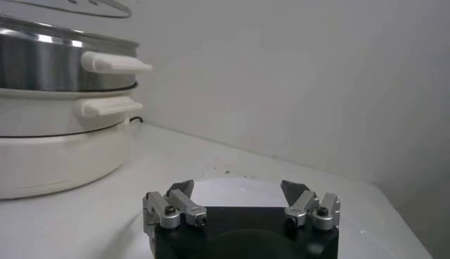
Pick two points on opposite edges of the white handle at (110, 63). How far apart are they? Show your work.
True size ≈ 9.0 cm
Edge pixels: (82, 60), (151, 69)
Size in pixels = √((151 - 82)² + (69 - 60)²) = 70 px
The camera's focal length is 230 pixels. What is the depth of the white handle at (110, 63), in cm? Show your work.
Distance = focal length × true size / size in pixels = 230 × 9.0 / 70 = 29.6 cm
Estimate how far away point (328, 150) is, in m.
0.570
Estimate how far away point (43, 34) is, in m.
0.255
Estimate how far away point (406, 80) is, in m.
0.490
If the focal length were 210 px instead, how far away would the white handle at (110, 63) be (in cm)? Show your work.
Distance = focal length × true size / size in pixels = 210 × 9.0 / 70 = 27.0 cm
